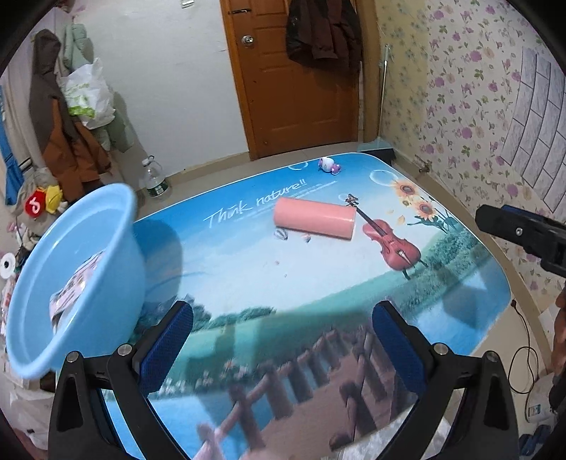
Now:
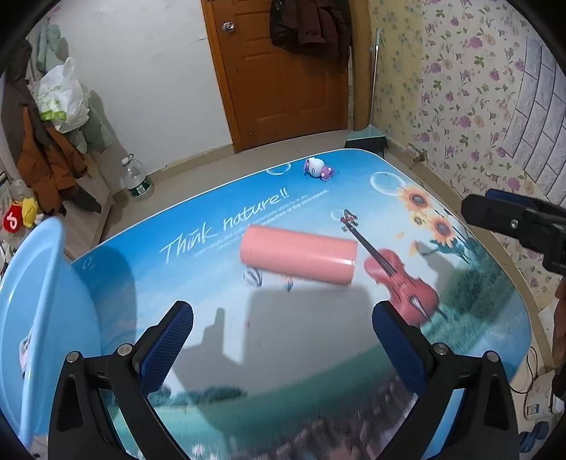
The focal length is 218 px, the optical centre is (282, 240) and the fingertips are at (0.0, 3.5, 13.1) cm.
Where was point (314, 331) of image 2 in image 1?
[326, 267]
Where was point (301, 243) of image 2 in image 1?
[318, 207]
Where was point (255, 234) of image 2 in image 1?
[284, 202]
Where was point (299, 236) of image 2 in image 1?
[317, 204]
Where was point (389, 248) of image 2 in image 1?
[382, 219]
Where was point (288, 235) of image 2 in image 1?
[308, 203]
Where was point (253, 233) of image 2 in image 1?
[283, 201]
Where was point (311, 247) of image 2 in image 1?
[324, 210]
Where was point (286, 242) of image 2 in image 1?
[307, 206]
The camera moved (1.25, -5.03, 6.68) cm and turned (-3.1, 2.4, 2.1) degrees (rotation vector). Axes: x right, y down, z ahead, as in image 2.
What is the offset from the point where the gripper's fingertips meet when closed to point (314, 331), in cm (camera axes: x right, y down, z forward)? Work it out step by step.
In image 1: (326, 267)
Lens distortion: small
With the camera's turn undone = (326, 267) rotated by (3.1, -2.4, -2.1) degrees = (317, 253)
Shift in y = 253 - 331 = -78 px
Pixels from centre = 253 - 240 = 13 px
Depth = (focal length * move down - pixels from centre * move ahead) / shift = (218 * (-5.03) - 13 * 6.68) / (-78) = (-1096.54 - 86.84) / (-78) = -1183.38 / (-78) = 15.2 cm
Right of the camera ~ 2.4 cm
Down from the camera ~ 6.9 cm
Offset = (right, down, depth) - fingertips = (2.4, 6.9, 15.2) - (0.0, 3.5, 13.1) = (2.4, 3.4, 2.1) cm
Would closing now pinch that exact spot? no
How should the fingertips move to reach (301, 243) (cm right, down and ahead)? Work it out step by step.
In image 1: (318, 207)
Lens distortion: small
With the camera's turn undone = (318, 207) rotated by (3.1, -2.4, -2.1) degrees = (308, 194)
Shift in y = 194 - 243 = -49 px
Pixels from centre = 194 - 240 = -46 px
Depth = (focal length * move down - pixels from centre * move ahead) / shift = (218 * (-5.03) - (-46) * 6.68) / (-49) = (-1096.54 - (-307.28)) / (-49) = -789.26 / (-49) = 16.1 cm
Right of the camera = (x - centre x) * depth / focal length = (301 - 282) * 16.1 / 218 = 1.4 cm
Down from the camera = (y - centre y) * depth / focal length = (243 - 240) * 16.1 / 218 = 0.2 cm
Offset = (right, down, depth) - fingertips = (1.4, 0.2, 16.1) - (0.0, 3.5, 13.1) = (1.4, -3.3, 3.0) cm
Would closing now pinch that exact spot? no
